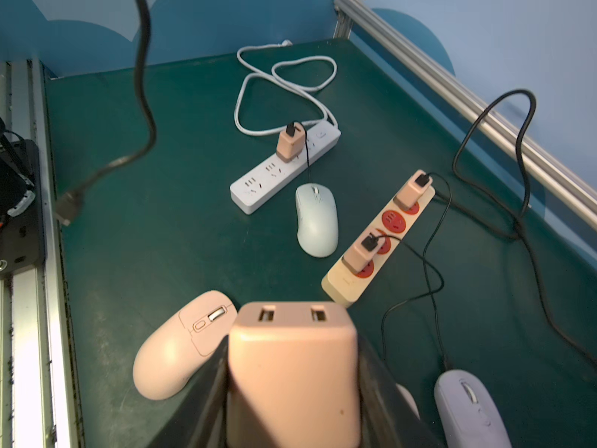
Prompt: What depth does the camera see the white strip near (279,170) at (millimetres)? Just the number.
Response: 400

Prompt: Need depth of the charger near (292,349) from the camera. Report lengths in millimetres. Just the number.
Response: 78

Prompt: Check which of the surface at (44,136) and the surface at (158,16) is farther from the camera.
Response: surface at (158,16)

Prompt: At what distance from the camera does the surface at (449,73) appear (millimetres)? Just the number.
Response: 556

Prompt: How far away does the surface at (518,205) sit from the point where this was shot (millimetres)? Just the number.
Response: 498

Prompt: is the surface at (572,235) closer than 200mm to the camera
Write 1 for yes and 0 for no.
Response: 0

